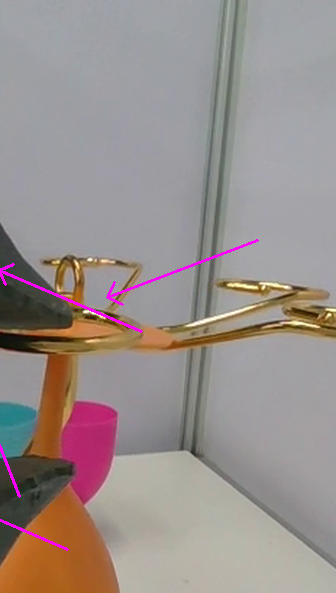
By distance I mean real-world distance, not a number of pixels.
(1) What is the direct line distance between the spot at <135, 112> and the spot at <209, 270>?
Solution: 25.4 cm
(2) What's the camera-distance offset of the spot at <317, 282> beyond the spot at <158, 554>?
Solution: 12.2 cm
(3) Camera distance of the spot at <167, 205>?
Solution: 97.8 cm
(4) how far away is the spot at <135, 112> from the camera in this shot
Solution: 94.6 cm
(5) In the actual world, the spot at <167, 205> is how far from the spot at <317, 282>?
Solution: 28.8 cm
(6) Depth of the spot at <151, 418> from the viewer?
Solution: 100.7 cm
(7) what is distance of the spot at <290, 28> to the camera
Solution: 89.0 cm
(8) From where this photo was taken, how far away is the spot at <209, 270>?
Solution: 100.3 cm
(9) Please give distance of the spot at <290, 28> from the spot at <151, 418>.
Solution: 58.5 cm
